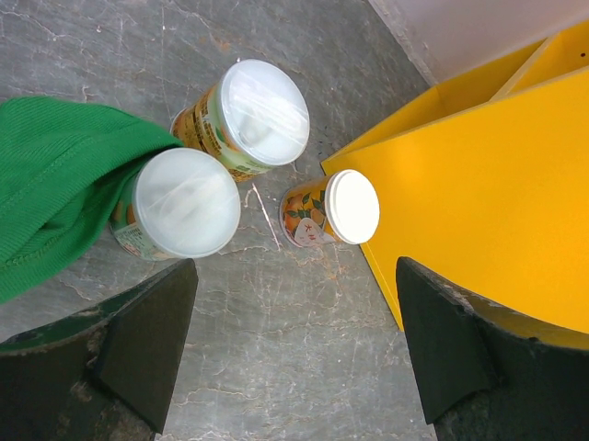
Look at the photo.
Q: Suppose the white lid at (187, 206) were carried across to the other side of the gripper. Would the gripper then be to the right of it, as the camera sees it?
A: no
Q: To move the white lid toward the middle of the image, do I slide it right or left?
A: right
